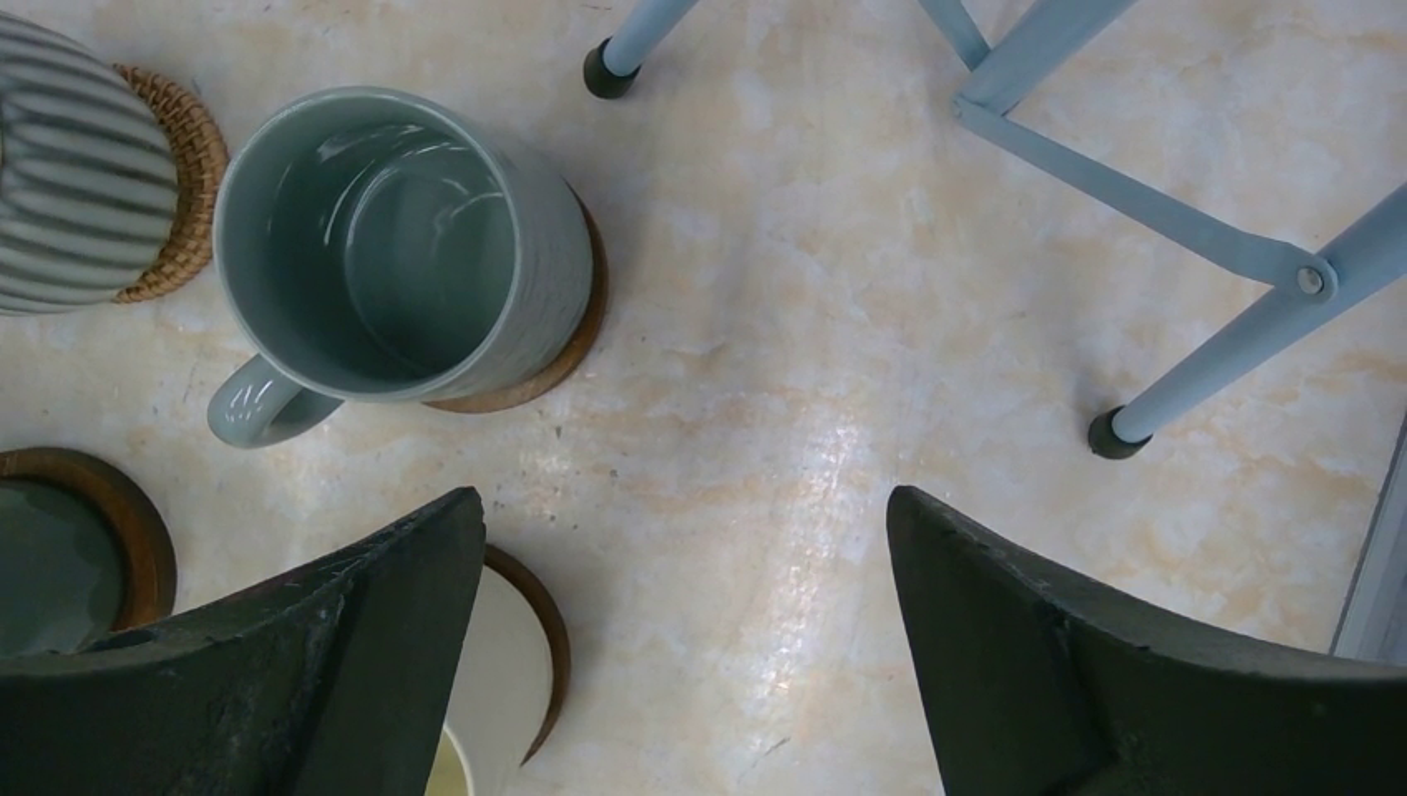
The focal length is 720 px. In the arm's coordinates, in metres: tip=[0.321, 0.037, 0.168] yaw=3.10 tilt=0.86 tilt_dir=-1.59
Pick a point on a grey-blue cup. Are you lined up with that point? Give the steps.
Grey-blue cup: pixel (402, 244)
Where the gripper would land if lowered vertically: (698, 446)
Error right in the picture ≈ -0.117 m
Error up in the picture ≈ 0.080 m
Picture right, in the arm's axes = (cos(yaw), sin(yaw)) = (cos(3.10), sin(3.10)) = (-0.999, 0.042)
Picture up, in the arm's axes = (-sin(yaw), cos(yaw)) = (-0.042, -0.999)
Move = error right × picture right + error up × picture up = -0.117 × (-0.999, 0.042) + 0.080 × (-0.042, -0.999) = (0.114, -0.085) m
Target = tip + move = (0.321, 0.037) + (0.114, -0.085) = (0.435, -0.048) m
Length of the move = √(0.114² + (-0.085)²) = 0.142 m
Lined up (within 0.02 m)? 0.142 ≥ 0.02, so no
